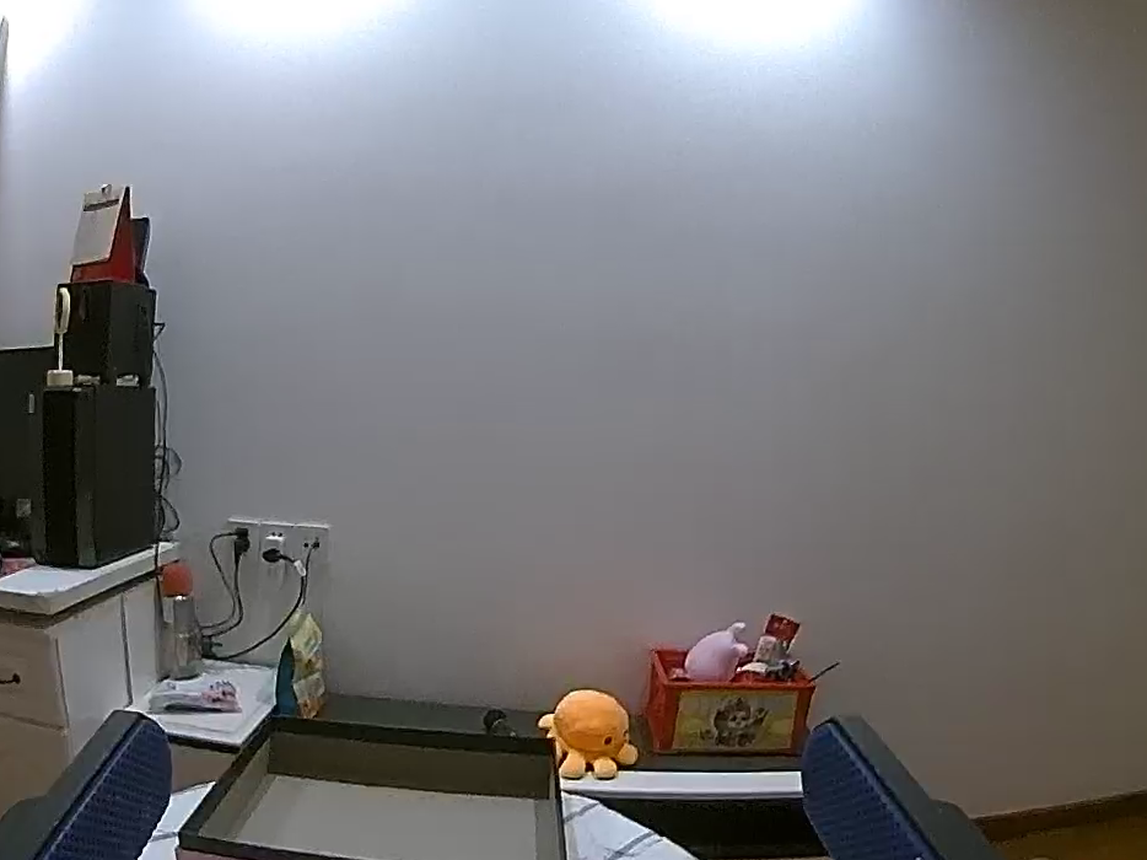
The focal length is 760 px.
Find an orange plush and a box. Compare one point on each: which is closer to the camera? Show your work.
Orange plush: at (588, 725), depth ≈ 136.7 cm
Box: at (356, 824), depth ≈ 60.6 cm
Compare the depths: 60.6 < 136.7
Answer: box
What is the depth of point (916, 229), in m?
1.492
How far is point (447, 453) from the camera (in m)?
1.631
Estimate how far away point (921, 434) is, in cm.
154.7
